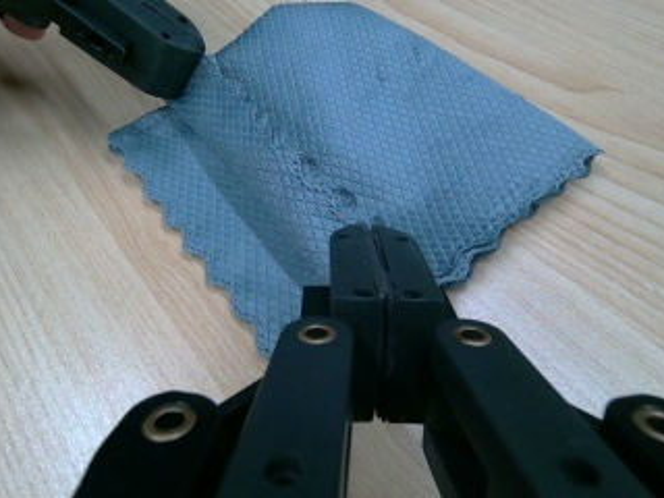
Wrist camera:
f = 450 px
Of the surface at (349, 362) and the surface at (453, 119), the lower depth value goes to the surface at (349, 362).
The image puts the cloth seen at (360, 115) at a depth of 5.9 in.
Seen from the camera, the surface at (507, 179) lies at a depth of 5.1 in.
